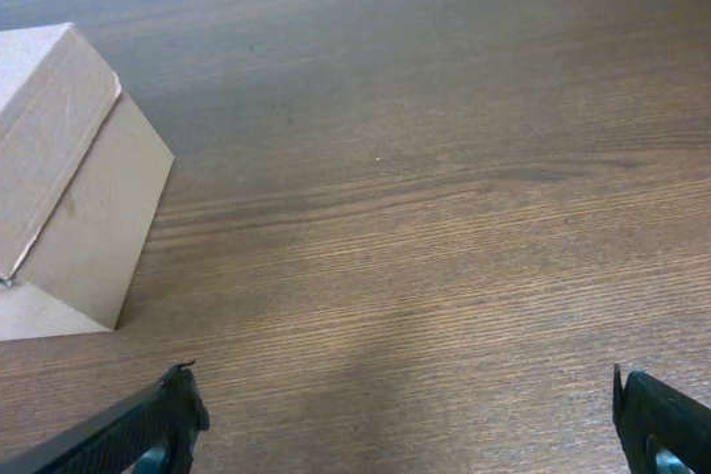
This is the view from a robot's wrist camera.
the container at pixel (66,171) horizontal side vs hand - Left
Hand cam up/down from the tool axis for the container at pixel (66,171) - Up
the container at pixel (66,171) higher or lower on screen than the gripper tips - Higher
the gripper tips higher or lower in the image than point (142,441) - Higher
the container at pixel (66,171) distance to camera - 21 centimetres
